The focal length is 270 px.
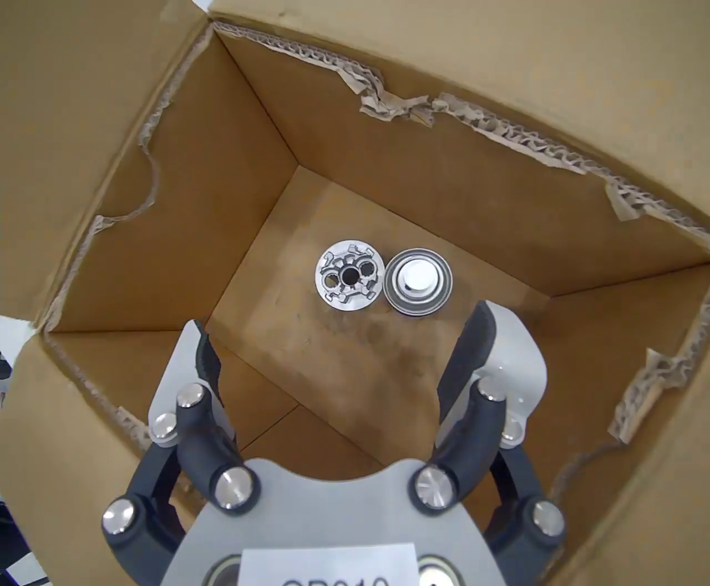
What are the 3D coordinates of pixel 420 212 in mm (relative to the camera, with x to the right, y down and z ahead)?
(63, -71, 227)

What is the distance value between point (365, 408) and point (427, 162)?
21.5cm

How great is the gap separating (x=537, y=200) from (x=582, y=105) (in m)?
0.045

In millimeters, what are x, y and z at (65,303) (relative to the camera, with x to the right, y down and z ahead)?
(-182, 3, 166)

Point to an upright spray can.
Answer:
(417, 282)

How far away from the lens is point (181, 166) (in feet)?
0.607

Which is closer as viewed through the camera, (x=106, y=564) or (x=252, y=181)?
(x=106, y=564)

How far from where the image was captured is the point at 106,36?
12.9cm

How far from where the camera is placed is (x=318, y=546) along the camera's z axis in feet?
0.160

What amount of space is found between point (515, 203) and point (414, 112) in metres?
0.073

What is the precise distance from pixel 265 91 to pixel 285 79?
0.118 feet

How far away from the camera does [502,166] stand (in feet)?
0.395

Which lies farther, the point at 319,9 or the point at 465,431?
the point at 319,9

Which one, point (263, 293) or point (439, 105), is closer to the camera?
point (439, 105)

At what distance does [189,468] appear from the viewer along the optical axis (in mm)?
66

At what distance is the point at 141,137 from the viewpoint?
156 millimetres

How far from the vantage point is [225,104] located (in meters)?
0.183

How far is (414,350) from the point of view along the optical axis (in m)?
0.251
